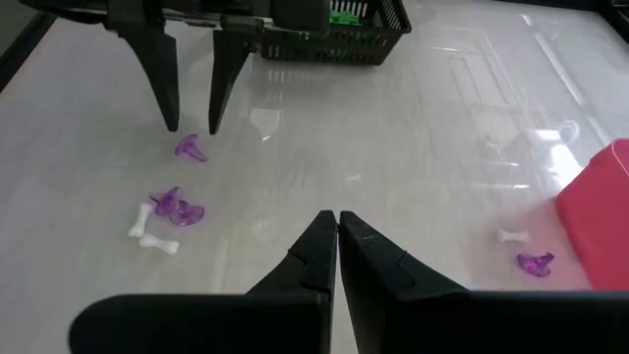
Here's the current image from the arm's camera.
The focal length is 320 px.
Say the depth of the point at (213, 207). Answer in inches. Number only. 9.2
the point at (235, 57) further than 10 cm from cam Yep
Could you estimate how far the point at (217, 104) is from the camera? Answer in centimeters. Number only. 22.8
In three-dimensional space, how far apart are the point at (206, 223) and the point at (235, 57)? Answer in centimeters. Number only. 11.6
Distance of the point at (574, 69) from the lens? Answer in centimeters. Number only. 39.9
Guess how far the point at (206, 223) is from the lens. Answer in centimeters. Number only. 22.7
